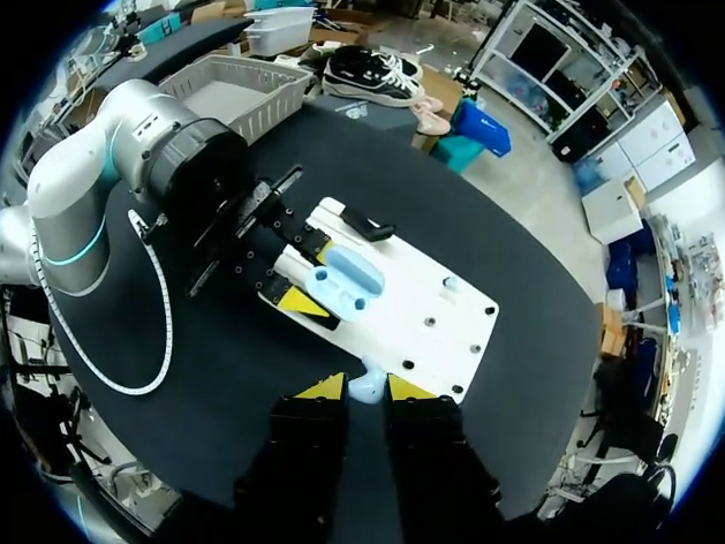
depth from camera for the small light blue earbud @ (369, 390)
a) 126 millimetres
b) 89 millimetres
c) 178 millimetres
b
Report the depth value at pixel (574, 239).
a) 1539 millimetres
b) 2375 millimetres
a
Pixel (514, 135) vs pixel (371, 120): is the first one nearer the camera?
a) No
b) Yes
a
